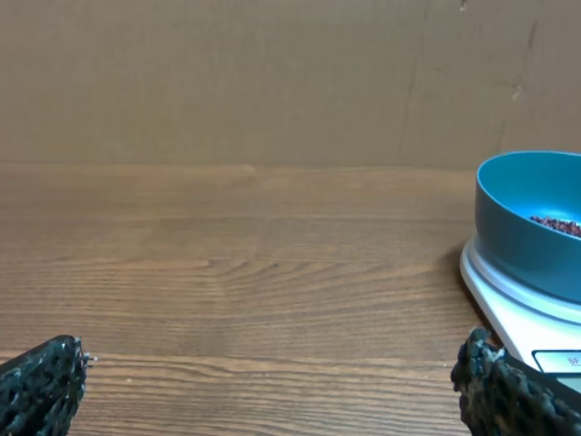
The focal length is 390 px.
How far away from the viewer does the spot at pixel column 391, row 287 sit? In cm, please. Answer: 37.1 centimeters
Compute the depth of the spot at pixel column 216, row 389 in camera coordinates. In cm, please. Answer: 27.3 centimeters
What distance is the spot at pixel column 174, row 405 from the camera at? In cm, please. Answer: 26.2 centimeters
Can you measure the spot at pixel column 286, row 305 to the spot at pixel column 157, row 141? In cm, please. Answer: 37.8 centimeters
What distance is there between the spot at pixel column 391, row 287 and the spot at pixel column 216, row 389? In cm, please. Answer: 18.4 centimeters
Guess how far the spot at pixel column 64, row 213 is from the lens. In cm, please. Answer: 47.8 centimeters
does the camera sit more than 20 centimeters from the spot at pixel column 286, row 305
Answer yes or no. Answer: Yes
What is the distance between the spot at pixel column 32, row 293 and the spot at pixel column 174, row 405, measured point to point? In cm, please. Answer: 19.4 centimeters
